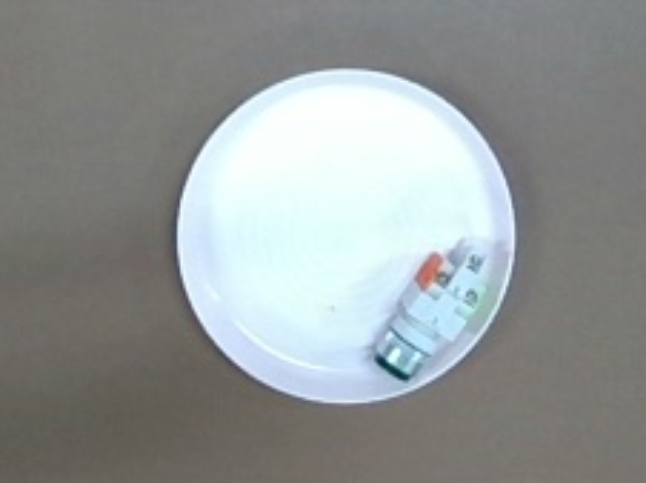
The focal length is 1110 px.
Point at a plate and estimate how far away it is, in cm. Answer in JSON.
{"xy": [338, 178], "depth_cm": 61.7}
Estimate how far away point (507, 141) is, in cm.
61.6
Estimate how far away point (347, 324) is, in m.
0.63
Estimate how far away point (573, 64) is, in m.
0.61
